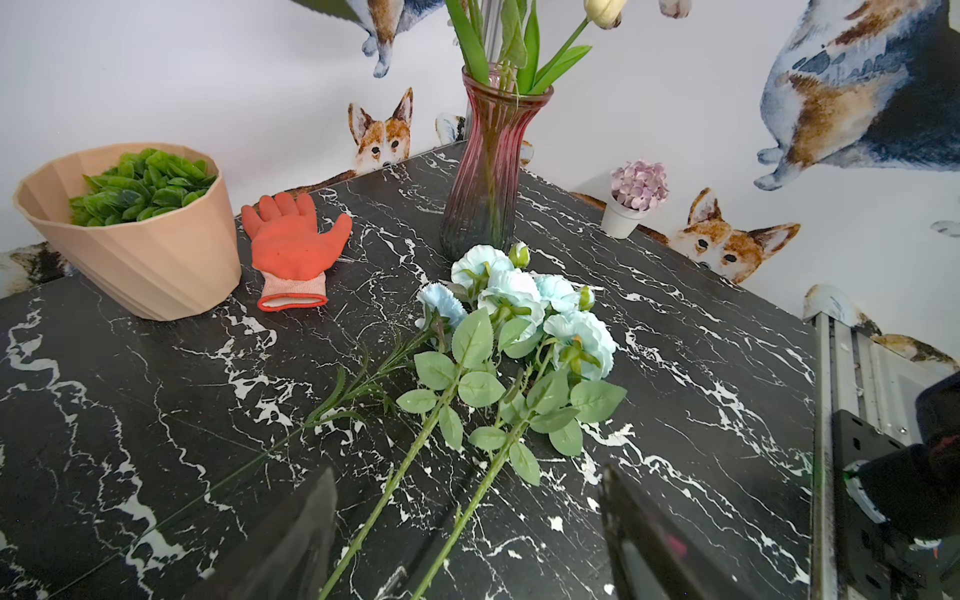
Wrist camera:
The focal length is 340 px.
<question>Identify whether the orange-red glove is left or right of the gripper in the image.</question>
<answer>left</answer>
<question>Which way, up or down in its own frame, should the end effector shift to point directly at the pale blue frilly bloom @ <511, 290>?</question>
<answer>down</answer>
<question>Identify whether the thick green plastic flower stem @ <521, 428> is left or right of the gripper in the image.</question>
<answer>right</answer>
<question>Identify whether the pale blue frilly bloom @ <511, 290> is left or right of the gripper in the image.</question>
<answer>right</answer>
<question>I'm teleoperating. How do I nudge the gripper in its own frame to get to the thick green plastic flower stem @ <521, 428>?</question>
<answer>45 mm right, 144 mm down, 150 mm forward</answer>
